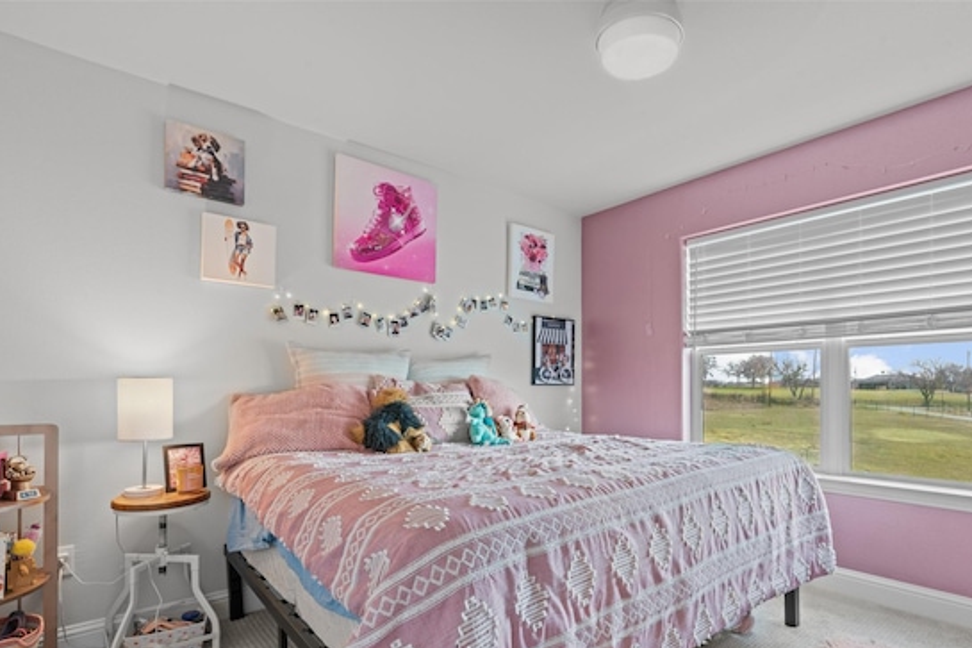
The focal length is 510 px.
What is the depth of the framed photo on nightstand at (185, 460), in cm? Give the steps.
Edge pixels: (184, 443), (184, 492)
Real span ≈ 21.3 cm
Apparent span = 492 − 443 = 49 px
Depth = focal length × real span / apparent span = 510 × 21.3 / 49 = 221.7 cm
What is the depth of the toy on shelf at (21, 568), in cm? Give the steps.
Edge pixels: (23, 537), (20, 590)
Real span ≈ 18.9 cm
Apparent span = √((23 − 20)² + (590 − 537)²) = 53 px
Depth = focal length × real span / apparent span = 510 × 18.9 / 53 = 181.9 cm
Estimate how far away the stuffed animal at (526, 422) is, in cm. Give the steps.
Edge pixels: (518, 405), (529, 441)
Real span ≈ 21.6 cm
Apparent span = √((529 − 518)² + (441 − 405)²) = 38 px
Depth = focal length × real span / apparent span = 510 × 21.6 / 38 = 289.9 cm
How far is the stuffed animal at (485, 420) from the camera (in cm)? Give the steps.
Edge pixels: (473, 401), (499, 445)
Real span ≈ 26.4 cm
Apparent span = √((499 − 473)² + (445 − 401)²) = 51 px
Depth = focal length × real span / apparent span = 510 × 26.4 / 51 = 264.0 cm
